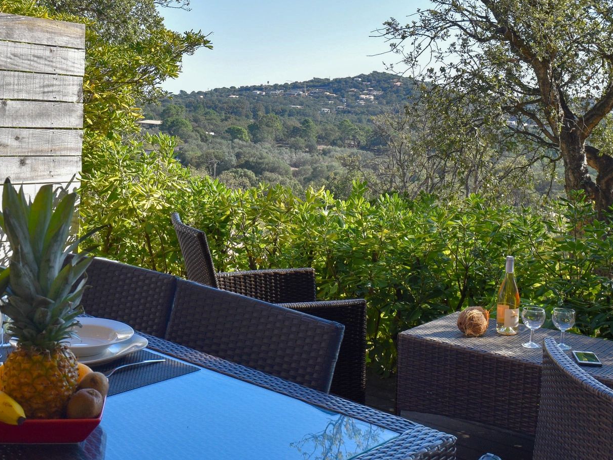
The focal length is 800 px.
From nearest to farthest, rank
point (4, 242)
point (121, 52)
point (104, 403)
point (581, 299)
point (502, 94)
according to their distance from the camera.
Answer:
point (104, 403) < point (581, 299) < point (4, 242) < point (121, 52) < point (502, 94)

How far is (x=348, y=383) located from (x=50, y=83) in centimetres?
230

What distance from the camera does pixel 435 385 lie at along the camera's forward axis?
310cm

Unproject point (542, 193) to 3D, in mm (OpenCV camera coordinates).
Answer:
(2583, -409, 9005)

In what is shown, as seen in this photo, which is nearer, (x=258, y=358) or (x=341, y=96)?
(x=258, y=358)

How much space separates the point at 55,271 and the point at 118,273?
1020mm

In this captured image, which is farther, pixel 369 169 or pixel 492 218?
pixel 369 169

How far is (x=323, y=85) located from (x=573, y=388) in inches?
488

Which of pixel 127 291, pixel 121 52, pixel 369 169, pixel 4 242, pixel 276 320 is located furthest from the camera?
pixel 369 169

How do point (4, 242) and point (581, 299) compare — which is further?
point (4, 242)

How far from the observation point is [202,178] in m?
4.71

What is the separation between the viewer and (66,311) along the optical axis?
3.94 feet

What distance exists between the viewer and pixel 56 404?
4.02 feet

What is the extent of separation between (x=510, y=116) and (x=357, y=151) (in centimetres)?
488

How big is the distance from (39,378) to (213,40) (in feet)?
15.0

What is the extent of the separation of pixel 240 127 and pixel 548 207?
8555 millimetres

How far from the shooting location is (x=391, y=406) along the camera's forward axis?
365 cm

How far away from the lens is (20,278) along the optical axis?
1.16m

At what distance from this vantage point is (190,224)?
172 inches

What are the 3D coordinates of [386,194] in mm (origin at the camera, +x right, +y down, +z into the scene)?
(426, -197, 4385)

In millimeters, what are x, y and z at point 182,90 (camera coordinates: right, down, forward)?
(-1923, -2156, 12191)

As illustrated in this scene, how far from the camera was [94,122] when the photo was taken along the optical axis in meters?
5.12

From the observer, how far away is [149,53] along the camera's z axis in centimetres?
517
